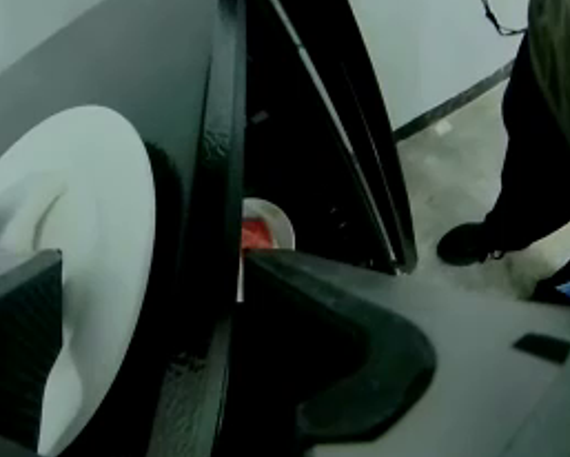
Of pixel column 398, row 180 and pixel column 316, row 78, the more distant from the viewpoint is pixel column 398, row 180.
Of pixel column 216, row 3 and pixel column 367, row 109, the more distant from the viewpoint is pixel column 367, row 109.
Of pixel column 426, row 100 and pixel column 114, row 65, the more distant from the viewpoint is pixel column 426, row 100.
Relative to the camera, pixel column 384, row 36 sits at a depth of 31.0 inches.
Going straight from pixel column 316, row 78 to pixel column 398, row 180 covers 12.1 inches.
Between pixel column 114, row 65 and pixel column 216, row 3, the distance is 2.5 inches.
